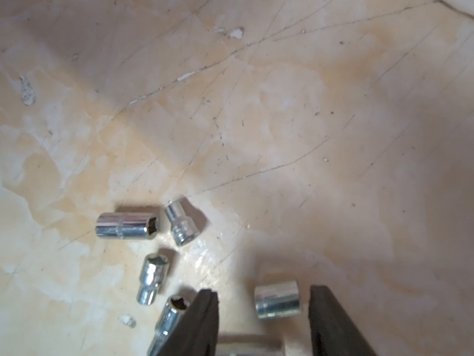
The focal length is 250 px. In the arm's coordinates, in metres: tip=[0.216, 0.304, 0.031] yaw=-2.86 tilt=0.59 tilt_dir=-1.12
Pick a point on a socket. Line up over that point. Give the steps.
Socket: at (278, 299)
Going straight down, the gripper lands at: (264, 294)
Error right in the image ~ 0.006 m
Error up in the image ~ -0.002 m
Image right, in the arm's axes = (cos(yaw), sin(yaw)) = (cos(-2.86), sin(-2.86)) = (-0.961, -0.278)
Image up, in the arm's axes = (-sin(yaw), cos(yaw)) = (0.278, -0.961)
Move = error right * image right + error up * image up = 0.006 * (-0.961, -0.278) + (-0.002) * (0.278, -0.961) = (-0.006, 0.000) m
Goal = tip + move = (0.216, 0.304) + (-0.006, 0.000) = (0.210, 0.304) m
Distance to move = sqrt((-0.006)**2 + 0.000**2) = 0.006 m
Already lined up (within 0.02 m)? 0.006 < 0.02, so yes
